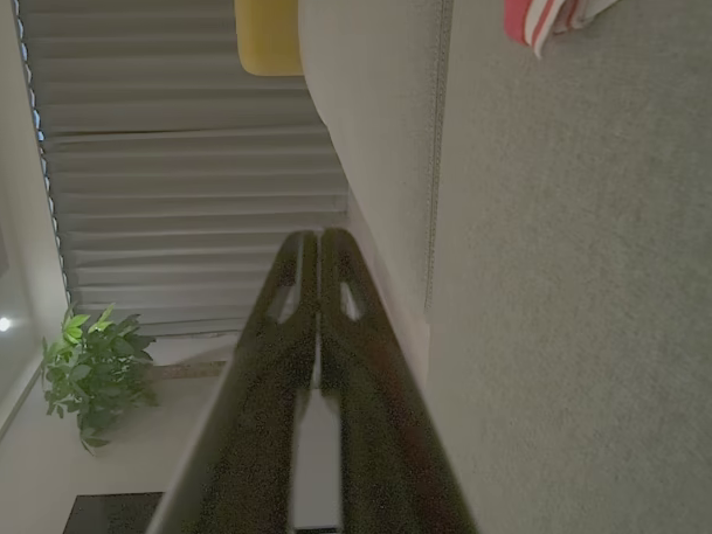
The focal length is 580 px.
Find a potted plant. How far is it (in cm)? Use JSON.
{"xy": [96, 361], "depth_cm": 340.1}
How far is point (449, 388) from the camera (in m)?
0.369
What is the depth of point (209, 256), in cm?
412.7
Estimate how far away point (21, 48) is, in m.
3.579
